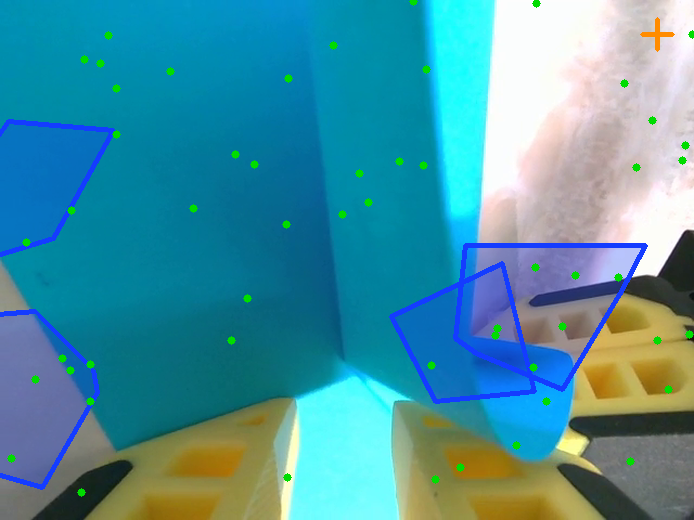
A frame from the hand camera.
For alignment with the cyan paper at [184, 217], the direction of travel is left.
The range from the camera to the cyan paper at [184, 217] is 6.4 cm.
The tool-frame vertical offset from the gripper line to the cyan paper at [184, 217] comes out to 5.0 cm up.
